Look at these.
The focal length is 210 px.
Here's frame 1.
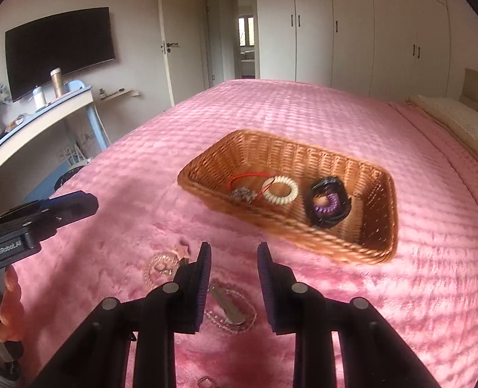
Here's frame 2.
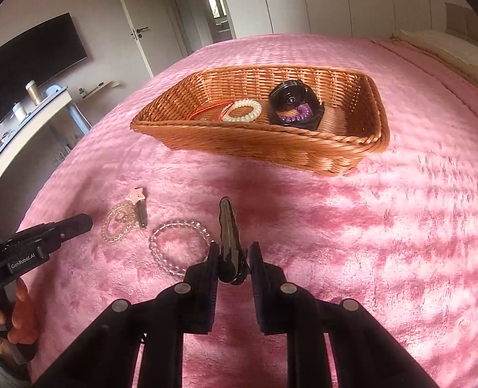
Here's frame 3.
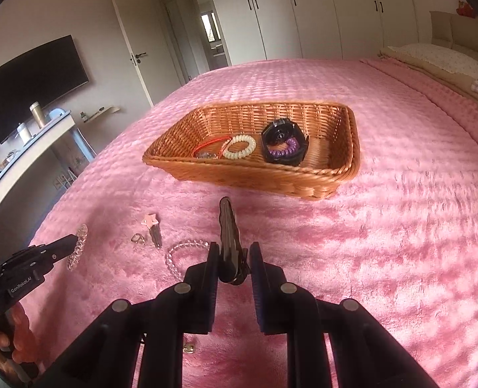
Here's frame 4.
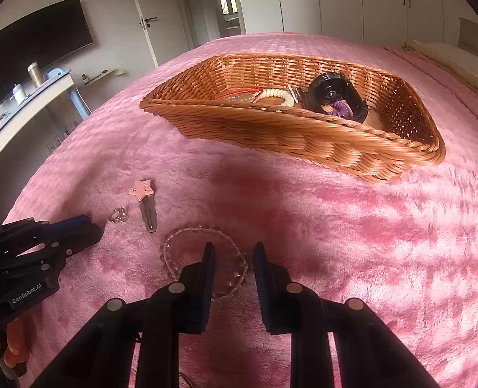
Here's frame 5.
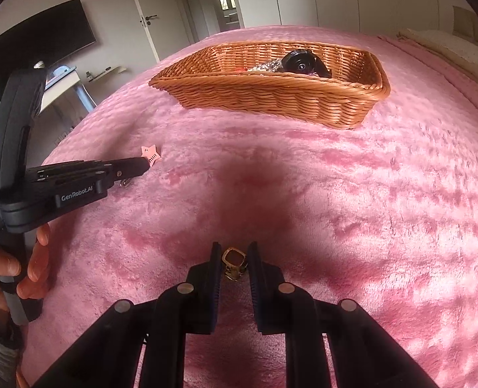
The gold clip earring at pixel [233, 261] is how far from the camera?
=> 5 inches
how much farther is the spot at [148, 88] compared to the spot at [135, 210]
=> 9 inches
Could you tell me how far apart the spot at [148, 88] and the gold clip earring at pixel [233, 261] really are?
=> 18 inches
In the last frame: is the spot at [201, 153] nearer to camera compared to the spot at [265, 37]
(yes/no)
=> Yes
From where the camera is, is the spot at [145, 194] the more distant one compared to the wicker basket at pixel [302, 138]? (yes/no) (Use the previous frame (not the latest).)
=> Yes
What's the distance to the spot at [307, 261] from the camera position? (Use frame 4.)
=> 5 inches
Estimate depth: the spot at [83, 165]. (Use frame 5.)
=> 6 inches
